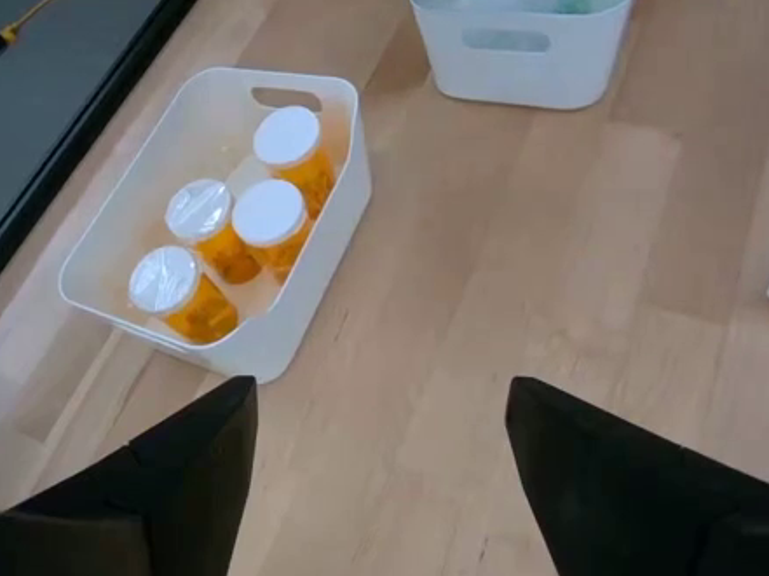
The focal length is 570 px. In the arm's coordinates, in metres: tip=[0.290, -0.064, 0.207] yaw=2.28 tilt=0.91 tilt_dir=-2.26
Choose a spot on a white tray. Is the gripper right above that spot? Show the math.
White tray: at (201, 142)
Going straight down, the gripper lands at: (441, 564)
Error right in the image ≈ -0.149 m
Error up in the image ≈ 0.294 m
Image right, in the arm's axes = (cos(yaw), sin(yaw)) = (cos(2.28), sin(2.28)) = (-0.651, 0.759)
Image up, in the arm's axes = (-sin(yaw), cos(yaw)) = (-0.759, -0.651)
Move = error right × image right + error up × image up = -0.149 × (-0.651, 0.759) + 0.294 × (-0.759, -0.651) = (-0.126, -0.304) m
Target = tip + move = (0.290, -0.064) + (-0.126, -0.304) = (0.164, -0.368) m
Length of the move = √((-0.126)² + (-0.304)²) = 0.329 m
Lined up (within 0.02 m)? 0.329 ≥ 0.02, so no
